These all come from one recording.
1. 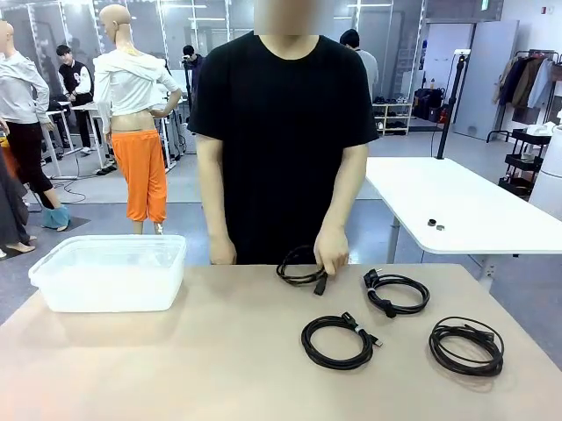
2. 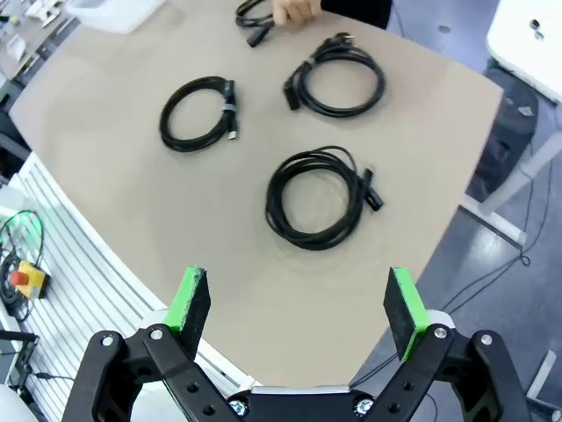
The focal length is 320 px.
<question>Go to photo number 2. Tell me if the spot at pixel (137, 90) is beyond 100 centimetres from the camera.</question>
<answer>no</answer>
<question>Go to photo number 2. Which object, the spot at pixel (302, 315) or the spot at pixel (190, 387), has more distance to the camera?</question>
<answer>the spot at pixel (302, 315)</answer>
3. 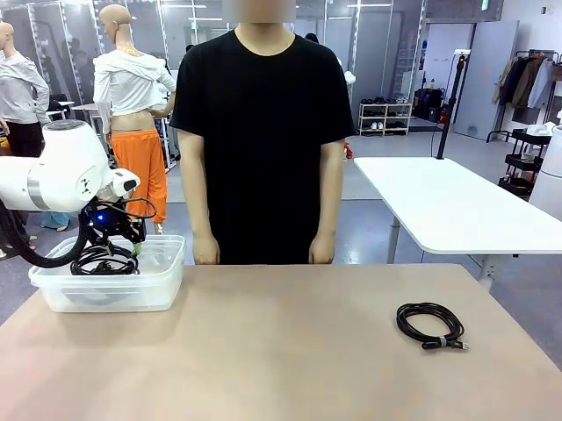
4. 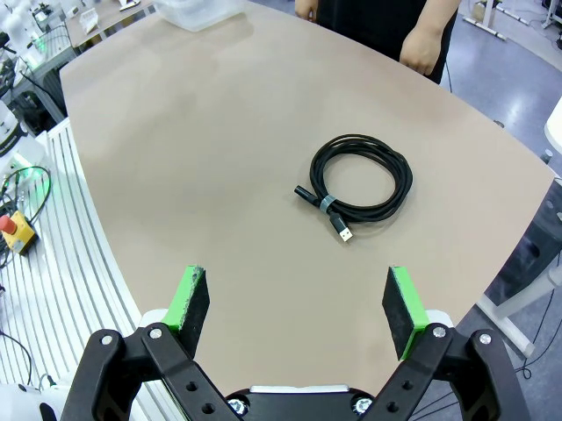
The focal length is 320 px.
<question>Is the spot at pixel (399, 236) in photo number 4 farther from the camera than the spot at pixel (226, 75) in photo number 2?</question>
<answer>no</answer>
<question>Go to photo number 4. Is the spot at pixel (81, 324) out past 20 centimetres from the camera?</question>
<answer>yes</answer>
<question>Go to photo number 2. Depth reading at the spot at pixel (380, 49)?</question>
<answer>49.0 centimetres</answer>
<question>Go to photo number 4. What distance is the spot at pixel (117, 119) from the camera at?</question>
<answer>56.0 centimetres</answer>
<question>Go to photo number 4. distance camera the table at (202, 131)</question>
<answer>49.6 centimetres</answer>
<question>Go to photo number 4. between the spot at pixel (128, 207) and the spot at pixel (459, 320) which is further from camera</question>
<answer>the spot at pixel (128, 207)</answer>
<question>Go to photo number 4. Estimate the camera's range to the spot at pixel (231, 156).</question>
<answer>45.9 centimetres</answer>
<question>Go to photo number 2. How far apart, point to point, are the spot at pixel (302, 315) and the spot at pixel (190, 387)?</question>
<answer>32.9 centimetres</answer>
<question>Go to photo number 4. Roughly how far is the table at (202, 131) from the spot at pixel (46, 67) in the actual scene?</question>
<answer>171.9 centimetres</answer>
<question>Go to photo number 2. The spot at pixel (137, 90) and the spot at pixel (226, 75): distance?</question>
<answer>20.2 centimetres</answer>
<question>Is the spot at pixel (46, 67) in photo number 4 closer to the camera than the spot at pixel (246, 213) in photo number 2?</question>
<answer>no</answer>
